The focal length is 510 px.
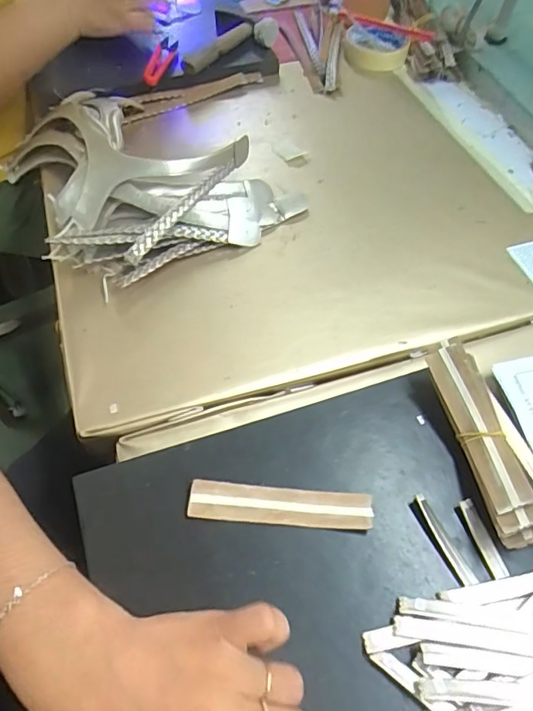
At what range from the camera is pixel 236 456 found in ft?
1.181

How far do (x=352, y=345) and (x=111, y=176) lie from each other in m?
0.271

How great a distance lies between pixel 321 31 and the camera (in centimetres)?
70.5

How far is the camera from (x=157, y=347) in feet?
1.411

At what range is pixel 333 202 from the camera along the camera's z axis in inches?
21.00

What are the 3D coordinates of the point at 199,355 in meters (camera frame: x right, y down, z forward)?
(-0.056, 0.000, 0.427)

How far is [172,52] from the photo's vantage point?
64.6cm

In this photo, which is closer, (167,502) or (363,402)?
(167,502)

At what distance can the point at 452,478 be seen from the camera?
1.182ft

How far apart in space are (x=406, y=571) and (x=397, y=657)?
49mm

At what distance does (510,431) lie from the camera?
15.48 inches

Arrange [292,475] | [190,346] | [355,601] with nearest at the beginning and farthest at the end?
[355,601]
[292,475]
[190,346]

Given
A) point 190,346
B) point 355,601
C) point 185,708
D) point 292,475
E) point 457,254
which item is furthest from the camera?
point 457,254

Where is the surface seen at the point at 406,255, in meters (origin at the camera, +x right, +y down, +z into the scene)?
(0.135, -0.097, 0.490)

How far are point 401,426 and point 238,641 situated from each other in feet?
0.641

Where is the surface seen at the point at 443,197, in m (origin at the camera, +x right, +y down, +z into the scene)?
(0.187, -0.167, 0.538)

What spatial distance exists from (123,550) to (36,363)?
3.089 feet

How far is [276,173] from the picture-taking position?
0.559 metres

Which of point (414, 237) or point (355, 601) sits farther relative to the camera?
point (414, 237)

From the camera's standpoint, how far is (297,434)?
14.70 inches

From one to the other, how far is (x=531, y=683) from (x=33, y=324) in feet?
3.873

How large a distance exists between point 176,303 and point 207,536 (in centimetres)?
21.3

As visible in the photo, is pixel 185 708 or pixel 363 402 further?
pixel 363 402
